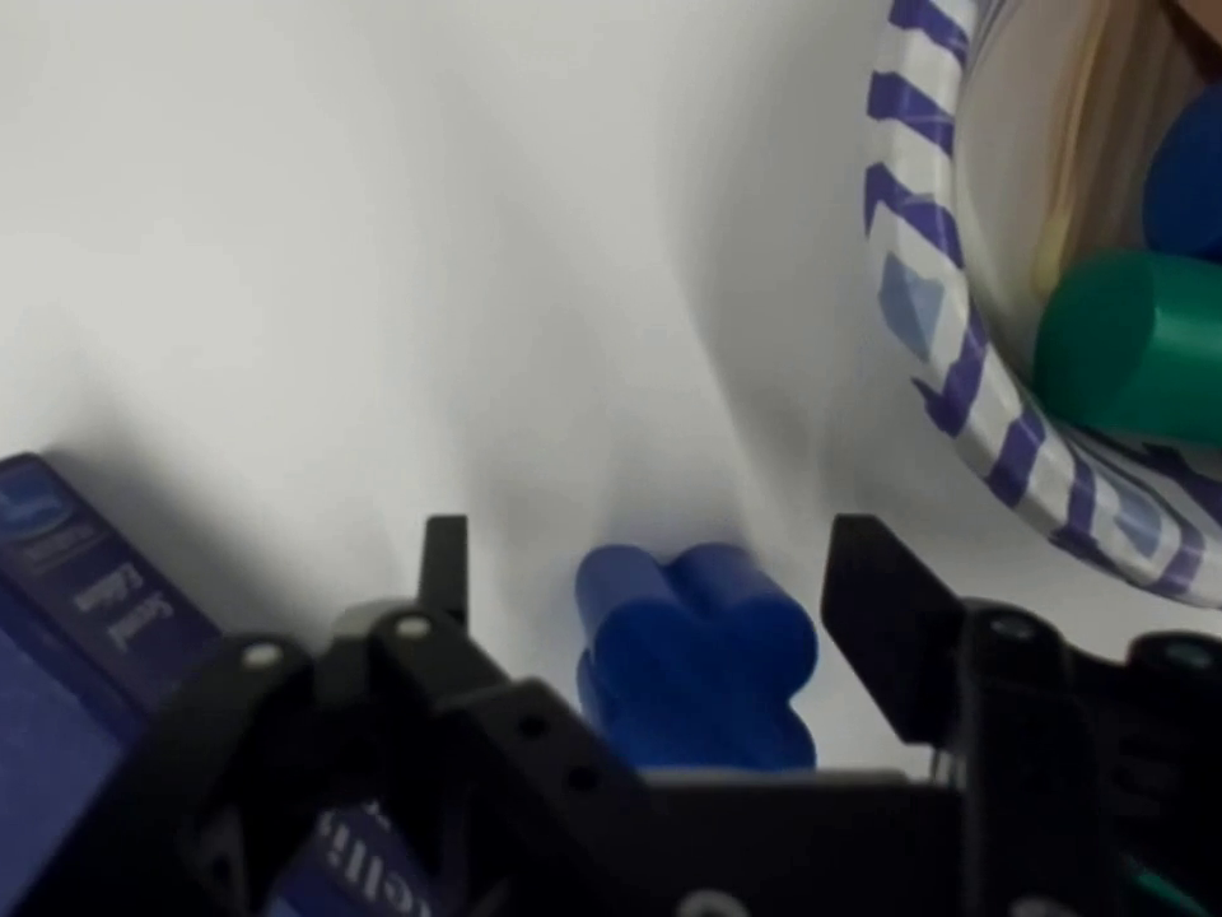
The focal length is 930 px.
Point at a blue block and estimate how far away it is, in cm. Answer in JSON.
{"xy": [703, 675], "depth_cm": 15.8}
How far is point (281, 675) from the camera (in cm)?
11.0
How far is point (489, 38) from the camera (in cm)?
17.6
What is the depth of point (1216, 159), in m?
0.157
